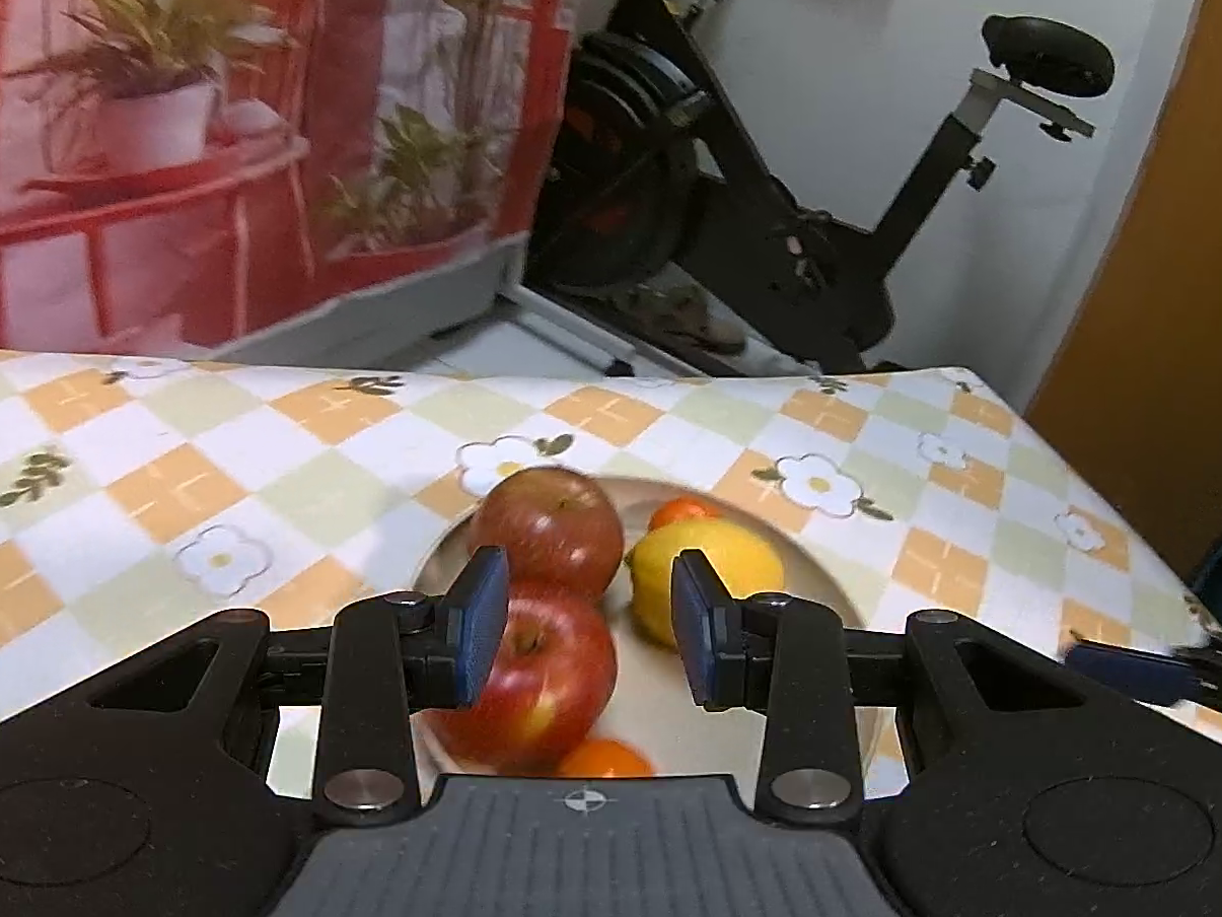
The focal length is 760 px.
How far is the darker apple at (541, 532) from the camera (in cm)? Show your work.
Physical span ≈ 6.1 cm
Endpoints: (470, 526), (625, 541)
Apparent span = √((625 − 470)² + (541 − 526)²) = 156 px
Distance from the camera = focal length × physical span ÷ apparent span = 760 × 6.1 ÷ 156 = 29.7 cm
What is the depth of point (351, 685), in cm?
8.1
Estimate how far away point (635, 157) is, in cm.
125.0
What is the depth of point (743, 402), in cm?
49.1
